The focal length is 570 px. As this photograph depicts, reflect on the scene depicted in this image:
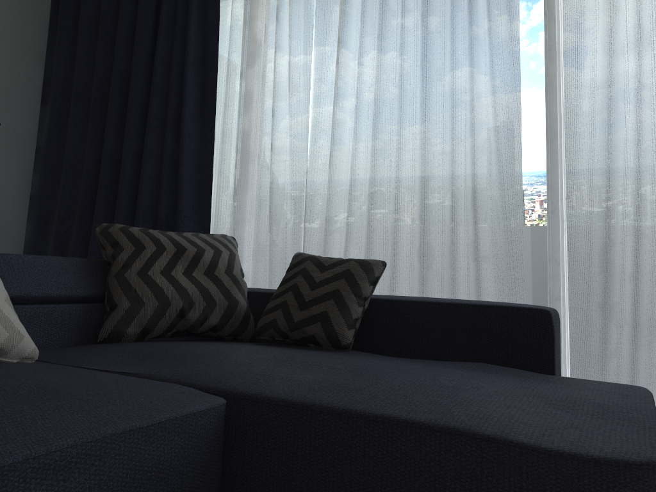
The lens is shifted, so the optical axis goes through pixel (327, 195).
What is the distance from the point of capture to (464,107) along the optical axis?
2.72 m

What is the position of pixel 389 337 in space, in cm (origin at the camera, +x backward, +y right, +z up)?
(-202, 22, -51)

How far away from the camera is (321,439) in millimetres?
1178

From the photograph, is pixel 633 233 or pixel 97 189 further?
pixel 97 189

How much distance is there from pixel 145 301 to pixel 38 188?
7.96 ft

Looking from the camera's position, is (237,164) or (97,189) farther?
(97,189)

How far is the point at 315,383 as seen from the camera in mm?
1330

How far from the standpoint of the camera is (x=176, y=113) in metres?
3.48

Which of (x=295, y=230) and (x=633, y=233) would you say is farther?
(x=295, y=230)

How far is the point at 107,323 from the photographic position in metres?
1.93

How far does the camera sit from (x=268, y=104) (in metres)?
3.25

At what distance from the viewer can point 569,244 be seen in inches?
92.1

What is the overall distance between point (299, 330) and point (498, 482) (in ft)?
3.36

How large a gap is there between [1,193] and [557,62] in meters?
3.52

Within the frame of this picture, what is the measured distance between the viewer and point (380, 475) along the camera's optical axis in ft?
3.64

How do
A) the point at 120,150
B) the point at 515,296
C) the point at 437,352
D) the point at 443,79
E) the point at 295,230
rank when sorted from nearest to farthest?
the point at 437,352
the point at 515,296
the point at 443,79
the point at 295,230
the point at 120,150

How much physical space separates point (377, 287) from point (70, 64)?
9.17 ft

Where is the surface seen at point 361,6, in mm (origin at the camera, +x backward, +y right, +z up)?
(-3032, 180, 1011)

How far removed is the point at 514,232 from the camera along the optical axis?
8.20ft

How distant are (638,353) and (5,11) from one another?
167 inches

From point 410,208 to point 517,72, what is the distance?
0.80 meters

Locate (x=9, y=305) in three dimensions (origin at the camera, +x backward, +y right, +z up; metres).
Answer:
(-1.50, -0.84, -0.29)

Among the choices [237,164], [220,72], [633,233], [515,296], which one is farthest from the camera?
[220,72]
